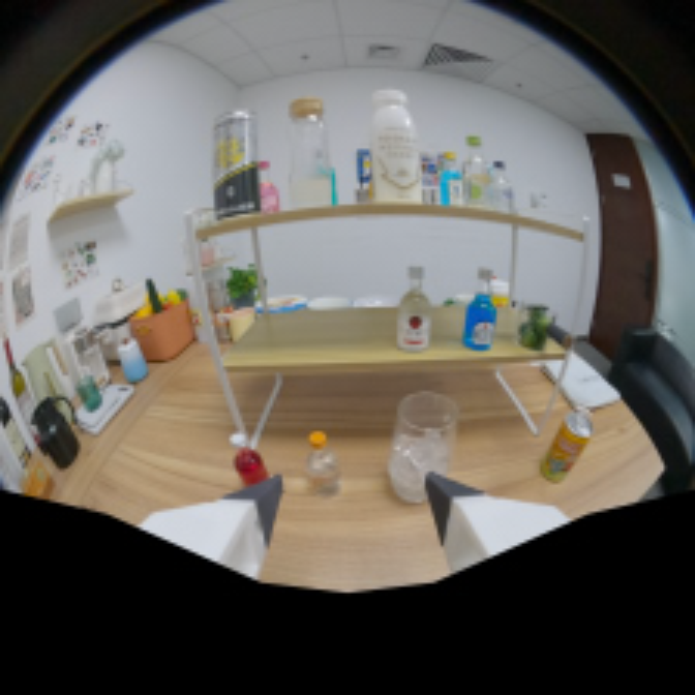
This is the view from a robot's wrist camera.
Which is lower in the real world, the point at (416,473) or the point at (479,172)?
point at (416,473)
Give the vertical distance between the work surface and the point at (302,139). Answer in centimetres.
40.8
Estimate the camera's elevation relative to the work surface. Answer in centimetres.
31.1
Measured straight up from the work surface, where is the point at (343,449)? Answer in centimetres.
0.0
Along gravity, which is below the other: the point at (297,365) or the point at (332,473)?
point at (332,473)
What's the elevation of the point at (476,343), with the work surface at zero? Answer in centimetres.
16.9
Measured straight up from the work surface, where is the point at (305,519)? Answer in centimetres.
0.0
